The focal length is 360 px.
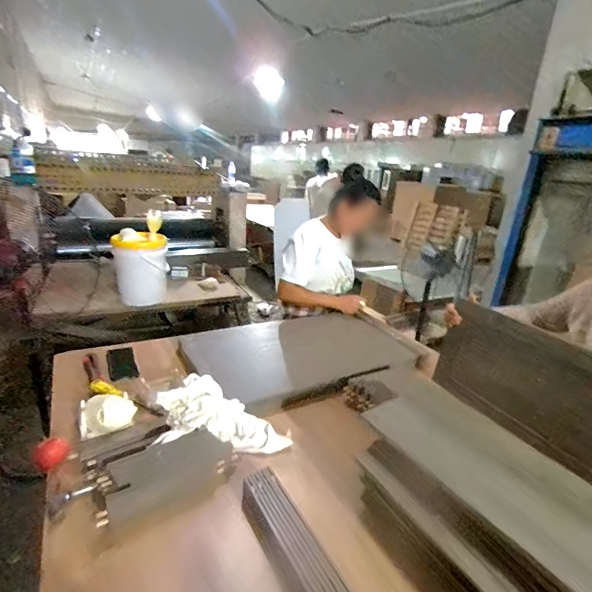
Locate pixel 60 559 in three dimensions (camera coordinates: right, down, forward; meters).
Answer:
(-0.397, 0.445, 0.603)

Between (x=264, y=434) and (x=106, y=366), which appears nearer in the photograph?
(x=264, y=434)

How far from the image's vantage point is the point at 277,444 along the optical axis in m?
0.861

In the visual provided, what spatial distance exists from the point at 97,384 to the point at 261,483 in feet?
1.854

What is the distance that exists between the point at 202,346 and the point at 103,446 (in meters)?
0.554

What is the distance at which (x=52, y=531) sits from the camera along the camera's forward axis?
24.33 inches

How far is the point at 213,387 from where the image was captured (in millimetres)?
886

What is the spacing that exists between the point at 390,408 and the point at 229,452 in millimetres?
476

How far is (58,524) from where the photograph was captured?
63.0 cm

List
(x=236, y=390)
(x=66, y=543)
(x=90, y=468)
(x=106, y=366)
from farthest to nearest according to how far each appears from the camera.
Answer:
1. (x=236, y=390)
2. (x=106, y=366)
3. (x=90, y=468)
4. (x=66, y=543)

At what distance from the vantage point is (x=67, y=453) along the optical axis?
746mm

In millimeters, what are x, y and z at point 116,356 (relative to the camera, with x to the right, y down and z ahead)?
(-577, 196, 1151)

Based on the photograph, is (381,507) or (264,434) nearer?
(381,507)

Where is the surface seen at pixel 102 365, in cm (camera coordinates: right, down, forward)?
(-61.7, 22.0, 113.8)

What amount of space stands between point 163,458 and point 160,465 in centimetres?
1.4

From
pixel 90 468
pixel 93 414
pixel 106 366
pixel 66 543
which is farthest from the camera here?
pixel 106 366

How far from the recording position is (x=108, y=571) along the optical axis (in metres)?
0.619

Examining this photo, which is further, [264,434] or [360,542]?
[264,434]

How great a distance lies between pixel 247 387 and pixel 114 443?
2.048 feet

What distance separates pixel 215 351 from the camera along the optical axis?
1328mm

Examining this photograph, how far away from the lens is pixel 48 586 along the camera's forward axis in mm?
581

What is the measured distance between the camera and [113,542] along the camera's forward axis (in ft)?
2.126

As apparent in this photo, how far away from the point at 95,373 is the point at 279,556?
0.812 metres
